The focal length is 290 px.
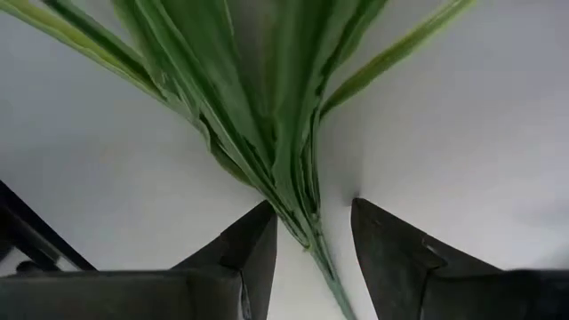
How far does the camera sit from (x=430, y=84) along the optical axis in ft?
0.29

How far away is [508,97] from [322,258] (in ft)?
0.29

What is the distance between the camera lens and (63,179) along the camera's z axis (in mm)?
103

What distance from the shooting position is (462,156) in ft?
0.31

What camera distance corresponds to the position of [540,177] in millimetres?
101

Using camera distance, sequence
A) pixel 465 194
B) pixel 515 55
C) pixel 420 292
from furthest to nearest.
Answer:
pixel 465 194
pixel 515 55
pixel 420 292

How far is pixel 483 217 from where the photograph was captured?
4.40 inches

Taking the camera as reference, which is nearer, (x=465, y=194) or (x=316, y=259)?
(x=465, y=194)

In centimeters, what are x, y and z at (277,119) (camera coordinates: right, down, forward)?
(-0.3, -1.5, 9.8)

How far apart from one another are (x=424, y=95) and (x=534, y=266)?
108 mm

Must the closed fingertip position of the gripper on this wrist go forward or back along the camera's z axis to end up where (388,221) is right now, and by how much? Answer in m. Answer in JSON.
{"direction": "back", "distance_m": 0.026}

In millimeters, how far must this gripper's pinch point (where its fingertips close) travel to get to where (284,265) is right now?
33

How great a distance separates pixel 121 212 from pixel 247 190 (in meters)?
0.05

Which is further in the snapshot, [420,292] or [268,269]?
[268,269]

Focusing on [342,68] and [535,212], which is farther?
[535,212]

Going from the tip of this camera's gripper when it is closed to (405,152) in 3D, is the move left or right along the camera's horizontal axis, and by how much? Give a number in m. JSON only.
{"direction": "right", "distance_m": 0.030}

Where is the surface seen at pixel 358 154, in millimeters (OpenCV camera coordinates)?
(25, -3, 102)

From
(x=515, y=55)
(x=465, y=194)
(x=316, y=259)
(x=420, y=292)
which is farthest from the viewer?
(x=316, y=259)

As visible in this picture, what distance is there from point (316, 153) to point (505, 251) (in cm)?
9.7

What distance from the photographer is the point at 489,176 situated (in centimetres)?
10.0

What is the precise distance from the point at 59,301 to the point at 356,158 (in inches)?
3.47

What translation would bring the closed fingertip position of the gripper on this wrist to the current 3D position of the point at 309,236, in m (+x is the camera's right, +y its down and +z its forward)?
(-0.001, 0.011, 0.007)

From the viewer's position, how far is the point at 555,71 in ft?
0.28

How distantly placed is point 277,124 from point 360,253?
0.168ft

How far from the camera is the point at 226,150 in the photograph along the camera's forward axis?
0.332 ft

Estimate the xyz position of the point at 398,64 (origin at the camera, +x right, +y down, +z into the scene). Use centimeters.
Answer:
(3.4, -3.0, 8.8)

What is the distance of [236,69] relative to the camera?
0.09 m
